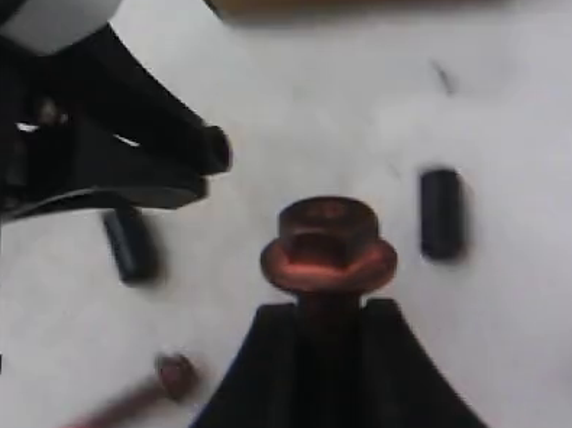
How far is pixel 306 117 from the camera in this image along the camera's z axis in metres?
0.275

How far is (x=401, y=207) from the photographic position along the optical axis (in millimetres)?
260

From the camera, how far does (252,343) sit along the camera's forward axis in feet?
0.344

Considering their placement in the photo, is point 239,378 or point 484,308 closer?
point 239,378

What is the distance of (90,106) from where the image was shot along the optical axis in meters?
0.180

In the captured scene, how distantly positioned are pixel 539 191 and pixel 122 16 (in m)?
0.185

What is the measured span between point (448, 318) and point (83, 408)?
13.8 centimetres

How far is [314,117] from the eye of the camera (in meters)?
0.274

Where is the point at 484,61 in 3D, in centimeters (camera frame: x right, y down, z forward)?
(7.5, -5.7, 26.1)

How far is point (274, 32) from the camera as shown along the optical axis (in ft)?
0.929

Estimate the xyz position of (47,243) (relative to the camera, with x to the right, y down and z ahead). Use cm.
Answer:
(-9.5, 1.1, 29.2)

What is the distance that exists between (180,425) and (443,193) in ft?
0.414

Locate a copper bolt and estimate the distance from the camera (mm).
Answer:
[329, 253], 97 mm

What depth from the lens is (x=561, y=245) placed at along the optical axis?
0.803 feet

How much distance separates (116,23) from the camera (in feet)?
0.987

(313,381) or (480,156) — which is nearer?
(313,381)
